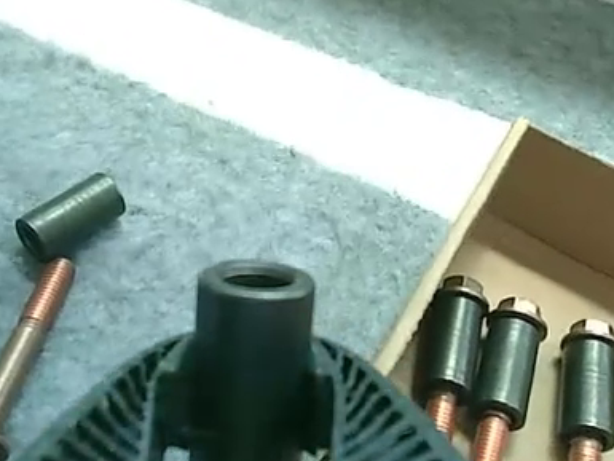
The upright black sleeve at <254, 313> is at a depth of 4.3 in.
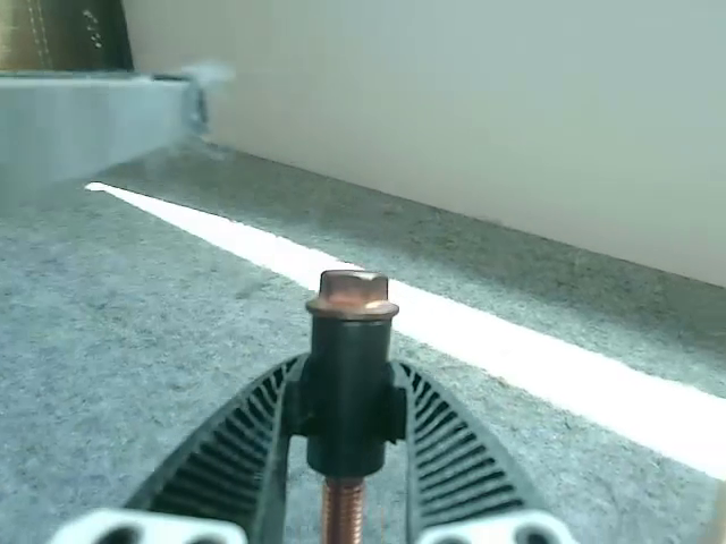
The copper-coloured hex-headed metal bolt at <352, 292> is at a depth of 4.5 in.
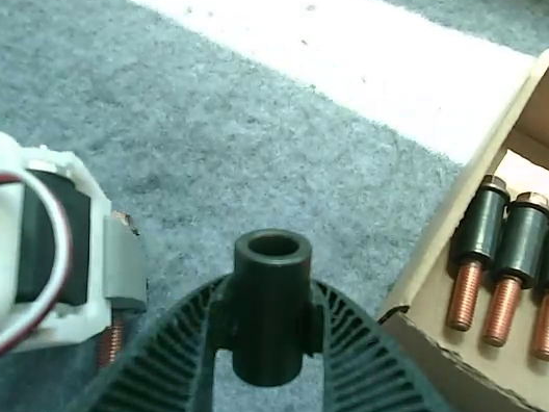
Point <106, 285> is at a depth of 5.4 in.
